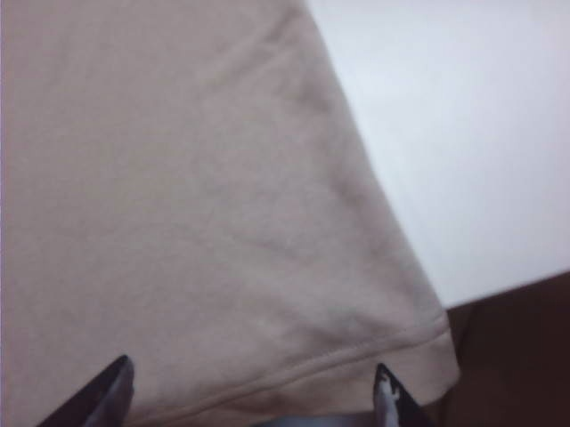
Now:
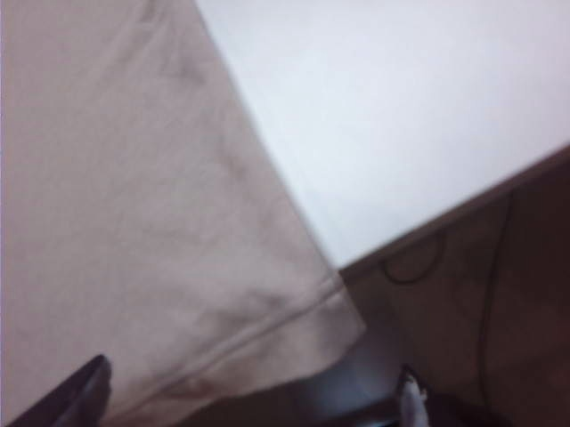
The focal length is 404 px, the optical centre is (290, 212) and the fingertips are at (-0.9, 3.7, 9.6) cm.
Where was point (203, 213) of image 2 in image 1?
[304, 230]
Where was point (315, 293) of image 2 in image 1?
[429, 328]
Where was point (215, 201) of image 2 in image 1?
[320, 221]
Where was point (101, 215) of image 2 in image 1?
[186, 213]
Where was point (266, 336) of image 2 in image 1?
[361, 362]
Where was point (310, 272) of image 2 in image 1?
[424, 307]
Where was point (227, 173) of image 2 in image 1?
[336, 197]
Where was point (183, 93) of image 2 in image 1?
[298, 116]
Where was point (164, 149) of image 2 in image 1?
[269, 163]
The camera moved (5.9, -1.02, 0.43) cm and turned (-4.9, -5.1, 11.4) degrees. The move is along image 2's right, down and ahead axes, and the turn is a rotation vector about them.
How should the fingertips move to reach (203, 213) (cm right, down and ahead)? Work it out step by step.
Match in image 1: (304, 230)
Lens distortion: small
Corrected for the turn = (304, 230) rotated by (4.9, 5.1, -11.4) degrees = (340, 189)
Shift in x = 340 − 203 = 137 px
Pixels from centre = 340 − 290 = 50 px
Depth = (focal length × move right − pixels from centre × move ahead) ÷ shift = (404 × 5.9 − 50 × 0.43) ÷ 137 = (2383.6 − 21.5) ÷ 137 = 2362.1 ÷ 137 = 17.2 cm
Right of the camera = (x − centre x) × depth ÷ focal length = (203 − 290) × 17.2 ÷ 404 = -3.7 cm
Down from the camera = (y − centre y) × depth ÷ focal length = (213 − 212) × 17.2 ÷ 404 = 0.0 cm
Offset = (right, down, depth) − fingertips = (-3.7, 0.0, 17.2) − (-0.9, 3.7, 9.6) = (-2.8, -3.7, 7.6) cm
Between the fingers? no
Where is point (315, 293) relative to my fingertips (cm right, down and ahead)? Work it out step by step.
Match in image 1: (429, 328)
Lens distortion: small
Corrected for the turn = (429, 328) rotated by (4.9, 5.1, -11.4) degrees = (485, 262)
Shift in x = 485 − 315 = 170 px
Pixels from centre = 485 − 290 = 195 px
Depth = (focal length × move right − pixels from centre × move ahead) ÷ shift = (404 × 5.9 − 195 × 0.43) ÷ 170 = (2383.6 − 83.85) ÷ 170 = 2299.75 ÷ 170 = 13.5 cm
Right of the camera = (x − centre x) × depth ÷ focal length = (315 − 290) × 13.5 ÷ 404 = 0.8 cm
Down from the camera = (y − centre y) × depth ÷ focal length = (293 − 212) × 13.5 ÷ 404 = 2.7 cm
Offset = (right, down, depth) − fingertips = (0.8, 2.7, 13.5) − (-0.9, 3.7, 9.6) = (1.7, -1.0, 3.9) cm
Between the fingers? no
